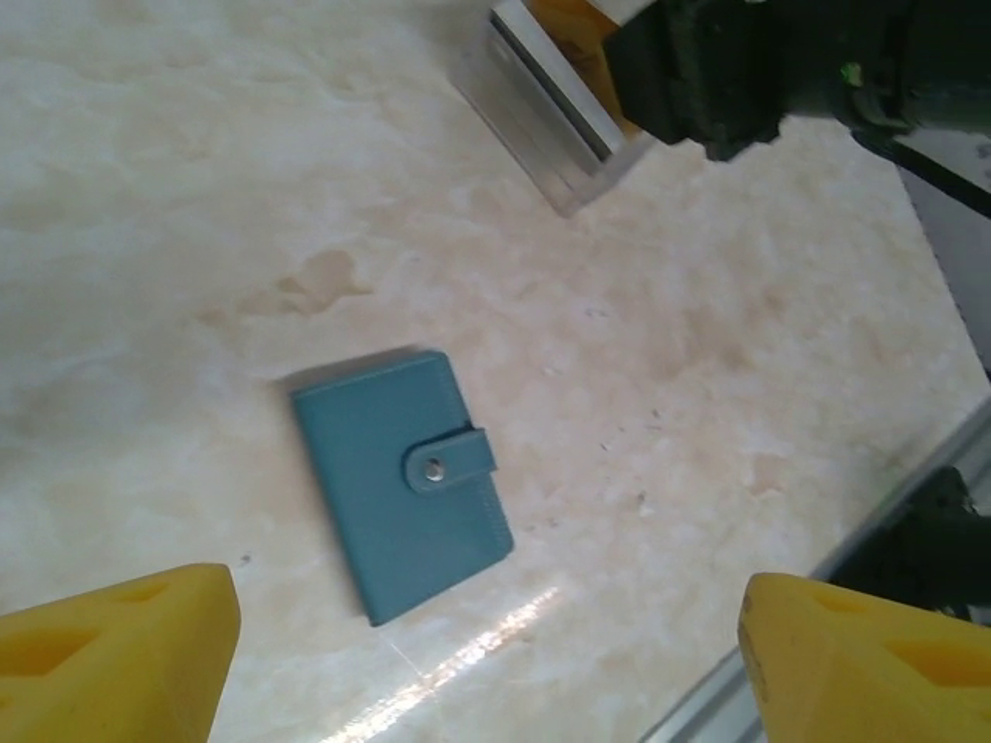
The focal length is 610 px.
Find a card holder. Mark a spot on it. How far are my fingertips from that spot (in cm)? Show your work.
Where the fingertips would meet: at (490, 598), depth ~ 9.4 cm
Card holder: at (400, 485), depth ~ 26.6 cm
Ahead = object depth - fingertip depth = 26.6 - 9.4 = 17.2 cm
Right of the fingertips ~ -3.8 cm
Down from the fingertips ~ 1.3 cm
Straight-line distance = sqrt(ahead**2 + right**2 + down**2) = sqrt(17.2**2 + (-3.8)**2 + 1.3**2) = 17.7 cm
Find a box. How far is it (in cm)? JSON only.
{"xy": [550, 130], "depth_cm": 31.3}
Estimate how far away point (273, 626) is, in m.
0.245
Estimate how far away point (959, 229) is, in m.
0.619
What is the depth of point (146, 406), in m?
0.240
